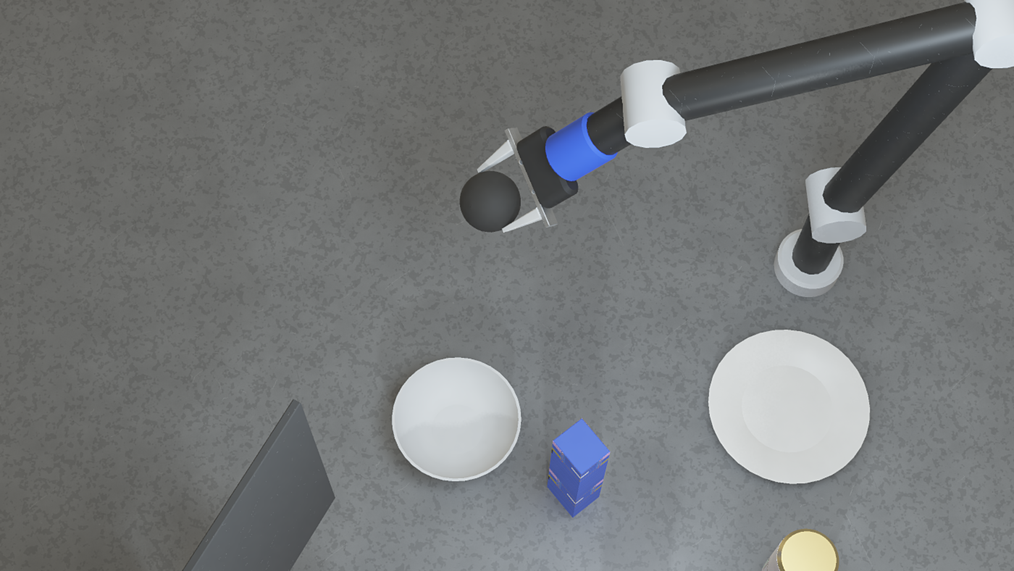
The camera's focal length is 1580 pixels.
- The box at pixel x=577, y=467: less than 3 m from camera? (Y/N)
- Y.
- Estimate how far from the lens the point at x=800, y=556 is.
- 1.68 m.
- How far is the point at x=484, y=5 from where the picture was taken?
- 2.07 m.
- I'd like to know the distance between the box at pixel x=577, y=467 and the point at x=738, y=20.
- 0.72 m.
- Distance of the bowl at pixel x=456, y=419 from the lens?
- 1.85 m.
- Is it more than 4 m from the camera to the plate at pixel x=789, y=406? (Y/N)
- N.
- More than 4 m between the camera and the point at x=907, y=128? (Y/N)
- N.
